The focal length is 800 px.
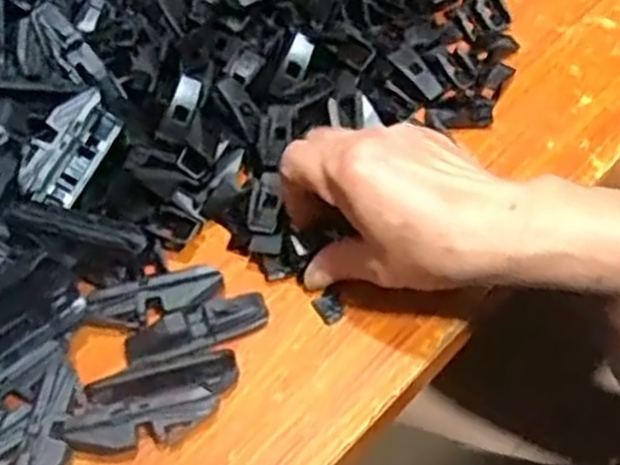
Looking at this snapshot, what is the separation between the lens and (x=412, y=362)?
41.4cm

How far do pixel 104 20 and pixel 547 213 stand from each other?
33.4 centimetres

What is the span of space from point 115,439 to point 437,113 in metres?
0.272

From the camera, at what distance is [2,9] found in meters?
0.511

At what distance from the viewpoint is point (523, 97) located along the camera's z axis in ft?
1.669

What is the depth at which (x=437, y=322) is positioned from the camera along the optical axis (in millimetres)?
423

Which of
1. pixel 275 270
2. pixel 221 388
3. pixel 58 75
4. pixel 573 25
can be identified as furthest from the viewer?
pixel 573 25

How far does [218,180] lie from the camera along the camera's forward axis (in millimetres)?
466

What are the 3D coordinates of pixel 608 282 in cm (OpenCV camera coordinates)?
(13.1, 2.2, 34.7)

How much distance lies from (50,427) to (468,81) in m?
0.324

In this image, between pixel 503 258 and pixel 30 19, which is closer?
pixel 503 258

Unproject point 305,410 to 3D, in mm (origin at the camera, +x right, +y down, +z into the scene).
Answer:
(-2, 89, 403)

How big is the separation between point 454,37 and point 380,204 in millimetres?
219

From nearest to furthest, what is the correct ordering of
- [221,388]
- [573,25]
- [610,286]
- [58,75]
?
[610,286] < [221,388] < [58,75] < [573,25]

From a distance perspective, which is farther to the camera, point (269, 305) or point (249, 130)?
point (249, 130)

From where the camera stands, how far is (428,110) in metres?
0.505

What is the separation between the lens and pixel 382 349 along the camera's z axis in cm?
42.0

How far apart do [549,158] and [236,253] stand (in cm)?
19.7

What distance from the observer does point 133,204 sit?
0.453m

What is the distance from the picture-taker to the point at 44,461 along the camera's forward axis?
38.0 centimetres

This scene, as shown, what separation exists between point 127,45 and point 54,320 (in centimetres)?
19.2

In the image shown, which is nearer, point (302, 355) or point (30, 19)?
point (302, 355)

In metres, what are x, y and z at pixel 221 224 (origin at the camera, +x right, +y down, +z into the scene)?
(-0.051, -0.005, 0.470)
